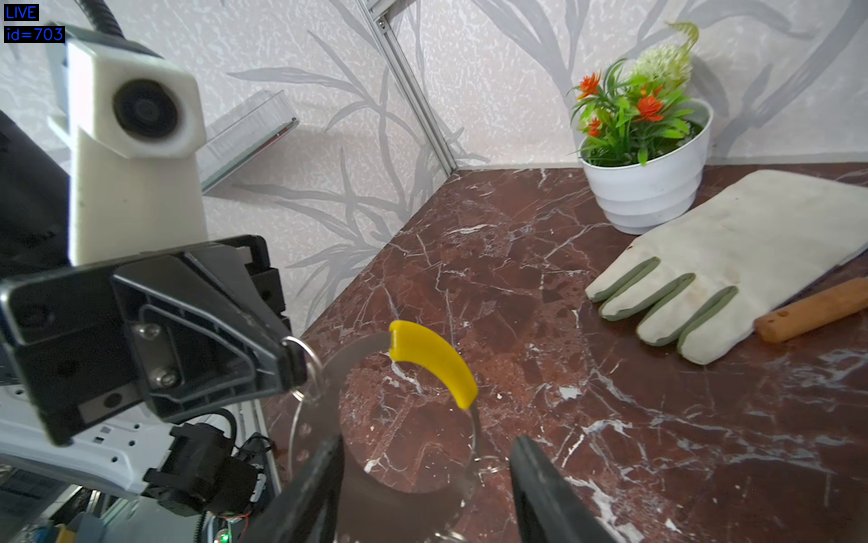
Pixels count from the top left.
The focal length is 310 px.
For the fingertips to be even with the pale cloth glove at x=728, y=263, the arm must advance 22 cm.
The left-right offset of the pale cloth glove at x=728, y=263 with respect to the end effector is 32 cm right.
